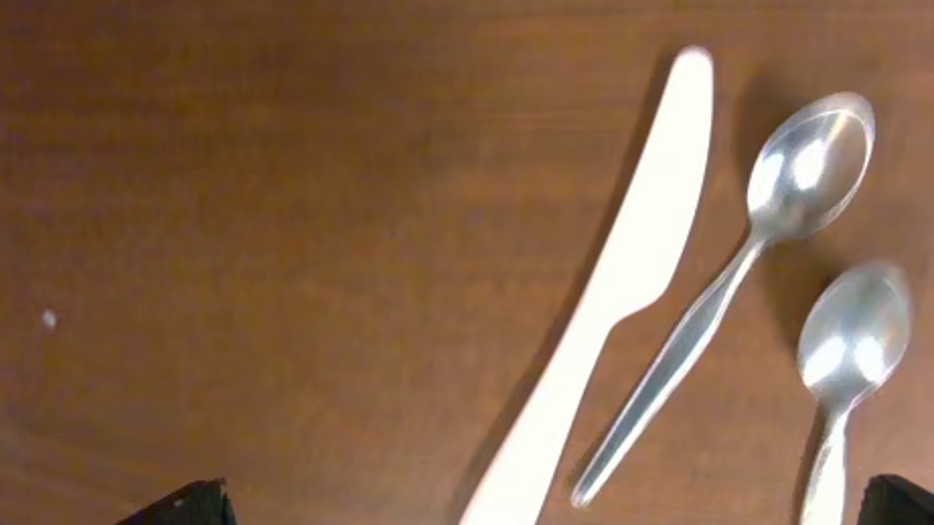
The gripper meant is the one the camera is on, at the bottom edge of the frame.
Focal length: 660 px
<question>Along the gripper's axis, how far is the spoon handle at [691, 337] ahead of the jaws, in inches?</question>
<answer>4.1 inches</answer>
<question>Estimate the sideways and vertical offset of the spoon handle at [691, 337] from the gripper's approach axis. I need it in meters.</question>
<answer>0.044 meters right; 0.033 meters down</answer>
